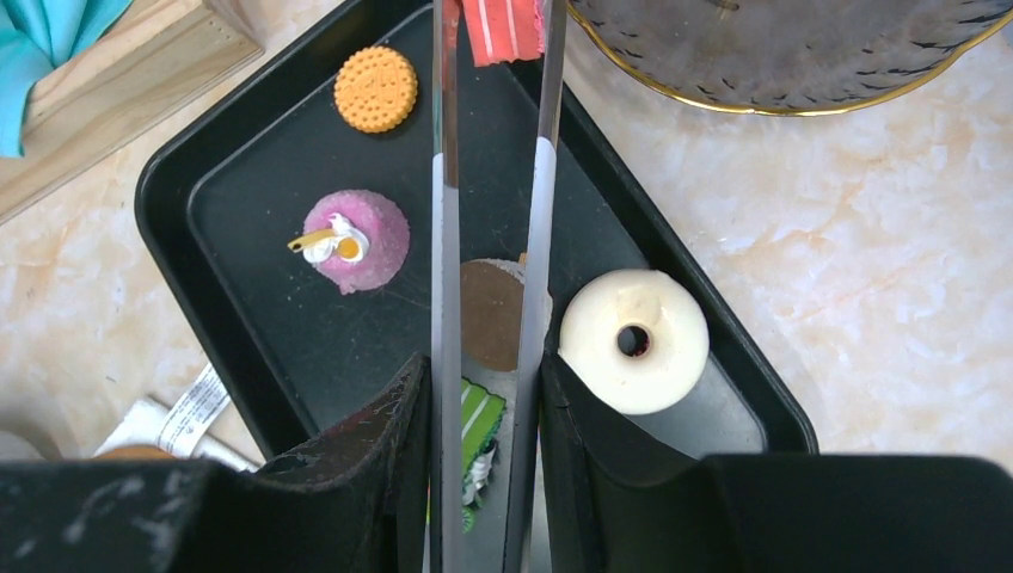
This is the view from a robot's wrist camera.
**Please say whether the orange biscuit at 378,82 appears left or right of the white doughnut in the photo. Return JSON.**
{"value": "left"}

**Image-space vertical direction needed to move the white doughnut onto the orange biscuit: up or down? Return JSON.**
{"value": "up"}

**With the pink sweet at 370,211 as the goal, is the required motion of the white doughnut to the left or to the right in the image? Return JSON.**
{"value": "left"}

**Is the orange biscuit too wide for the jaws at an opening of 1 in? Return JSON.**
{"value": true}

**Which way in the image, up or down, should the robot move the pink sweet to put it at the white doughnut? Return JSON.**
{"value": "down"}

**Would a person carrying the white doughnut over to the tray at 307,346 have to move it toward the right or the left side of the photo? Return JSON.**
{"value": "left"}

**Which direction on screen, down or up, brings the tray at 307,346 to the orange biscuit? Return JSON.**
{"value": "up"}

